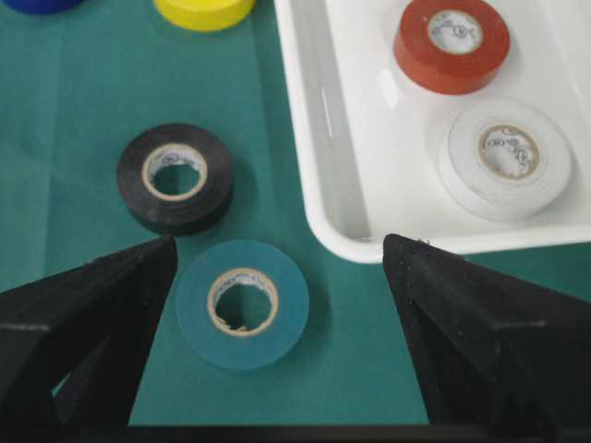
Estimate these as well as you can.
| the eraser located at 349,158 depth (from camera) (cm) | not in the image |
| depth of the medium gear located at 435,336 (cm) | not in the image |
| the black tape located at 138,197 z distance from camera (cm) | 33.4 |
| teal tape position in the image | 282,317 |
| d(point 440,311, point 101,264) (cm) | 6.9 |
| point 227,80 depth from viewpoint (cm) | 38.9 |
